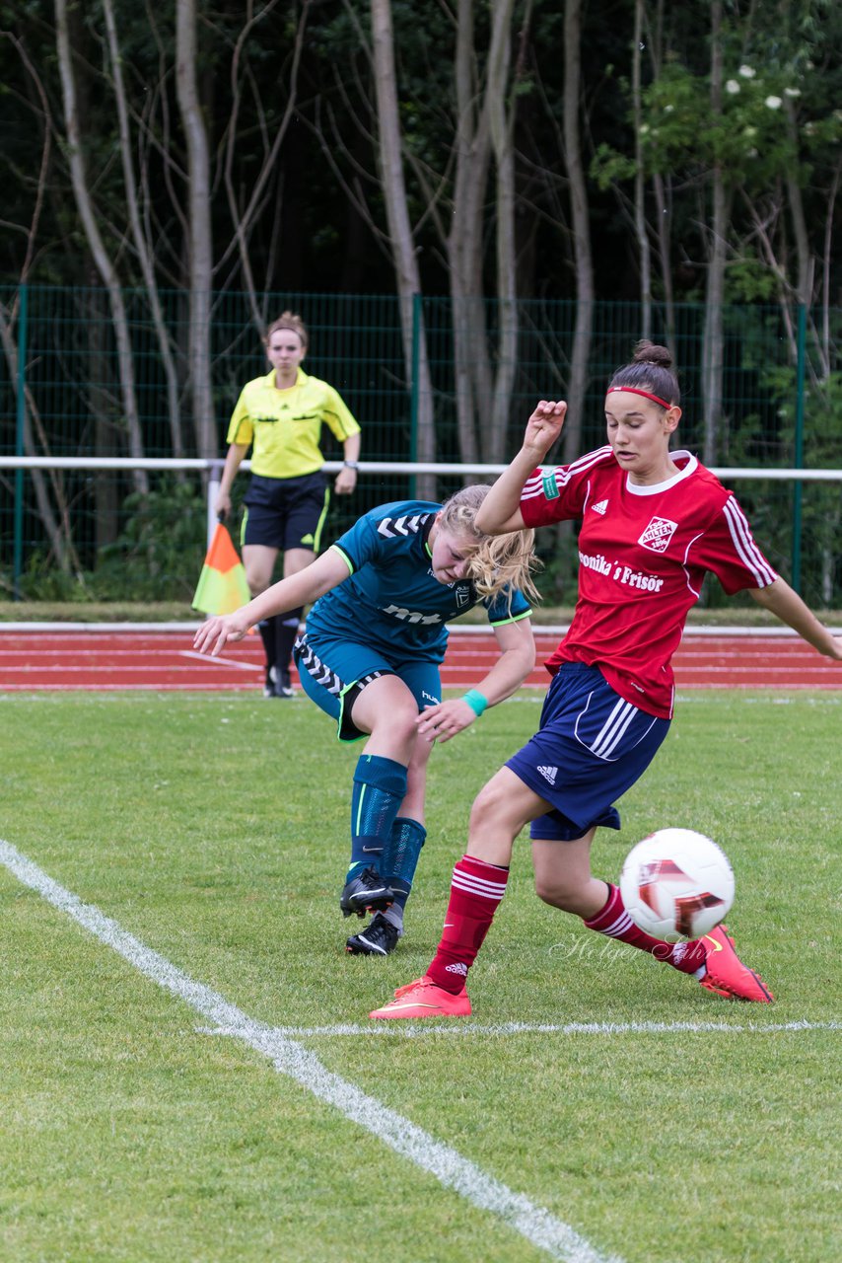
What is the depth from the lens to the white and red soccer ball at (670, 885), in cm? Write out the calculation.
Edges: (619, 885), (735, 885)
True span across the view ~ 30.0 cm
Span in the image = 735 - 619 = 116 px
Focal length ~ 3530 px
Depth = focal length * true span / span in the image = 3530 * 30.0 / 116 = 912.9 cm
